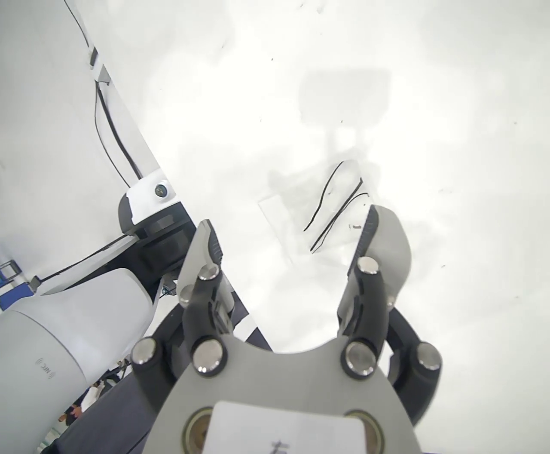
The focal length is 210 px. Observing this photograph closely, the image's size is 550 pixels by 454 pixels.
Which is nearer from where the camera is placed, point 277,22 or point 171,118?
point 277,22

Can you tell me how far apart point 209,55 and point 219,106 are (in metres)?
0.04

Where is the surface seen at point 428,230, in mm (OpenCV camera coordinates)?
(130, 12, 186)

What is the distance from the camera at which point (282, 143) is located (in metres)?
0.20

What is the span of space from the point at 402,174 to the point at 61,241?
3.21m

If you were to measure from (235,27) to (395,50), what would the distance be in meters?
0.13

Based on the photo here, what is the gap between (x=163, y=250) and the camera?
33.54 inches

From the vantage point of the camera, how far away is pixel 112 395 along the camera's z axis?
1.665 feet

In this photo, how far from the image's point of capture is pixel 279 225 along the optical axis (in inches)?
9.36

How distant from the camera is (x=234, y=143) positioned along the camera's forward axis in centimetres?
21.3

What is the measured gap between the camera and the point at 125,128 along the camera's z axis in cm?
123.7

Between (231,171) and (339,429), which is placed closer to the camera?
(339,429)

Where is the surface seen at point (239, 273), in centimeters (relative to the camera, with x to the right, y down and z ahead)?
(-6.1, 8.1, 29.8)

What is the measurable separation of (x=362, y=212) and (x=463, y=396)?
11.57 inches

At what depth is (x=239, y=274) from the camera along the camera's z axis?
300mm

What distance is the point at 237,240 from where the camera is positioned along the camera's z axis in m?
0.27

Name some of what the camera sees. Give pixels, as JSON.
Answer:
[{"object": "clear plastic sheet", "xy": [279, 215]}]

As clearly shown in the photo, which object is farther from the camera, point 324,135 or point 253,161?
point 253,161
